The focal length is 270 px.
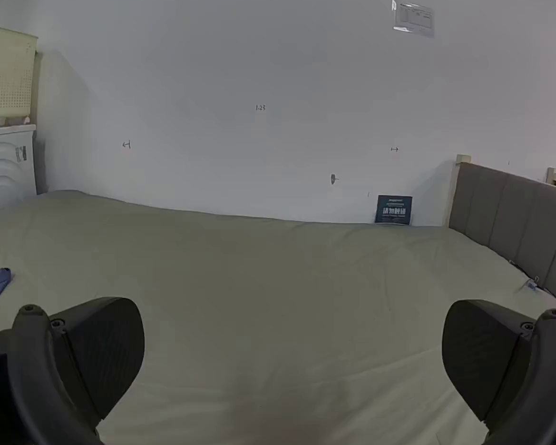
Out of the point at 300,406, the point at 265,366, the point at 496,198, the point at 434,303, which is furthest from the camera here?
the point at 496,198

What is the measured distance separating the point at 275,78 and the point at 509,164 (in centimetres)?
132.3

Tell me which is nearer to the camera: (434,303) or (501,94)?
(434,303)

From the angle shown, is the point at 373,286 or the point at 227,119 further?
the point at 227,119

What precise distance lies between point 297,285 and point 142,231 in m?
0.575

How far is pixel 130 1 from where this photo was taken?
2.849ft

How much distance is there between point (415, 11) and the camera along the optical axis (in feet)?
2.825

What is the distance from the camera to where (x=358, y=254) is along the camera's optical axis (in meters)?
0.846

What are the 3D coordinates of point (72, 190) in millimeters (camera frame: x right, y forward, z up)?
(-1108, 1184, 112)

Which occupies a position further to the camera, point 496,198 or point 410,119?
point 410,119

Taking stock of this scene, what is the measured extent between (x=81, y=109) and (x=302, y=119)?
1.130m

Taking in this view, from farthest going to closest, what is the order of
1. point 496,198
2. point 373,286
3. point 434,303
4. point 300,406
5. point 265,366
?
point 496,198 → point 373,286 → point 434,303 → point 265,366 → point 300,406

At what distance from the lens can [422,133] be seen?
1064 mm

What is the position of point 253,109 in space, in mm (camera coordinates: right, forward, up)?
(-109, 1056, 468)

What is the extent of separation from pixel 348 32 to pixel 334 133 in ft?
1.507

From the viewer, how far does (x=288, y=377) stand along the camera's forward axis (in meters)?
0.414

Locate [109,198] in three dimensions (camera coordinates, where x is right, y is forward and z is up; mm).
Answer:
(-831, 1175, 82)

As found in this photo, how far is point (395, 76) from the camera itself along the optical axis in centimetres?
98.2

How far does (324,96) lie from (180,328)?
985mm

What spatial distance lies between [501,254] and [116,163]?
165.5cm

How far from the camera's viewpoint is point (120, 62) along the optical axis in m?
0.984

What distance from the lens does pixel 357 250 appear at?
2.896 feet

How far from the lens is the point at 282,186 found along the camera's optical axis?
1.165 meters
